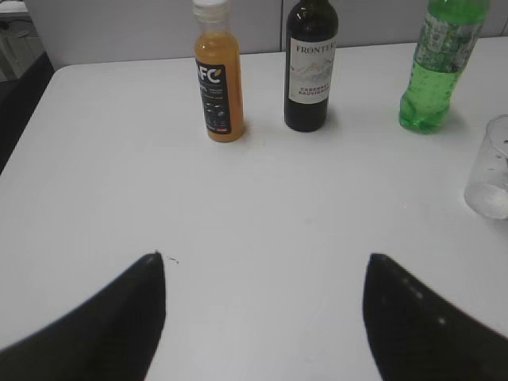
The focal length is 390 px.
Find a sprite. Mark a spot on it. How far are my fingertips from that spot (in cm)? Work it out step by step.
Where the fingertips would meet: at (263, 285), depth ≈ 12.0 cm
Sprite: at (436, 64), depth ≈ 45.3 cm
Forward = object depth − fingertip depth = 45.3 − 12.0 = 33.3 cm
Right of the fingertips ≈ 20.6 cm
Down from the fingertips ≈ -16.5 cm
Total distance = √(forward² + right² + down²) = √(33.3² + 20.6² + (-16.5)²) = 42.5 cm
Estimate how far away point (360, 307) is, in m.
0.368
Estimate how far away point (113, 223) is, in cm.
44.0
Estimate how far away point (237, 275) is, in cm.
39.3
